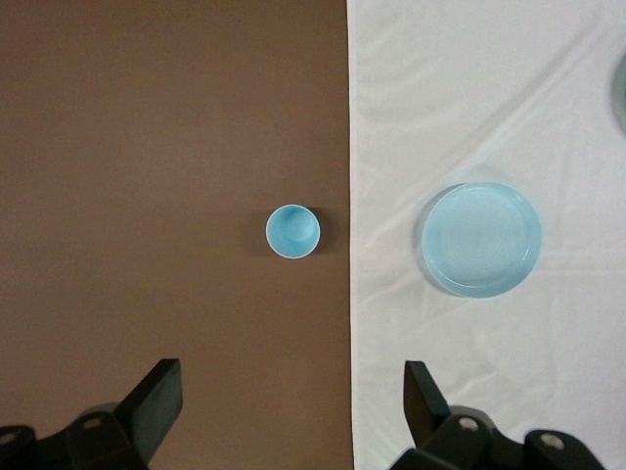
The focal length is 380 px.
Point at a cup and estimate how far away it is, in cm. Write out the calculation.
Position in the image: (292, 231)
Edges: (266, 232), (320, 232)
Apparent span = 320 - 266 = 54 px
True span ≈ 8.3 cm
Depth = focal length · true span / apparent span = 380 · 8.3 / 54 = 58.4 cm
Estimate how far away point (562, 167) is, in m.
0.581
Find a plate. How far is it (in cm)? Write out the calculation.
Position in the image: (481, 240)
Edges: (420, 239), (542, 239)
Apparent span = 542 - 420 = 122 px
True span ≈ 19.2 cm
Depth = focal length · true span / apparent span = 380 · 19.2 / 122 = 59.8 cm
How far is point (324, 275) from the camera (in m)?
0.625
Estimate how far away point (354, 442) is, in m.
0.660
